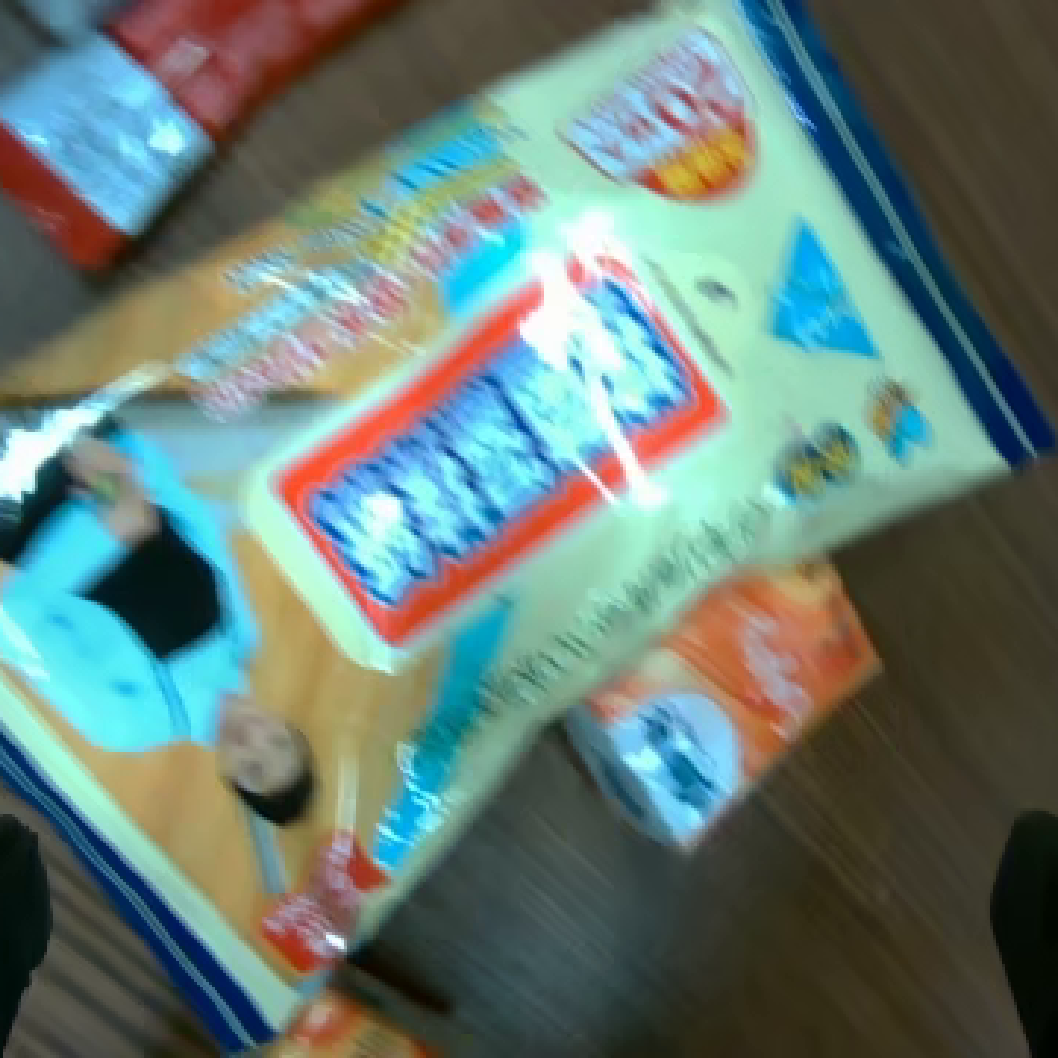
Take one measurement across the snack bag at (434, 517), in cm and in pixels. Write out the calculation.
Real size ≈ 21.9 cm
Endpoints: (3, 771), (923, 229)
Size in the image = √((923 − 3)² + (771 − 229)²) = 1068 px
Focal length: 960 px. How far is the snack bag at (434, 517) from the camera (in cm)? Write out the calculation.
Depth = focal length × real size ÷ size in the image = 960 × 21.9 ÷ 1068 = 19.7 cm
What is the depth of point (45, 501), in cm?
16.8
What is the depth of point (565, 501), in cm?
18.5
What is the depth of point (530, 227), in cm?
18.8
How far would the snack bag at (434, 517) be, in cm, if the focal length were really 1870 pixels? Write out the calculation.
Depth = focal length × real size ÷ size in the image = 1870 × 21.9 ÷ 1068 = 38.3 cm
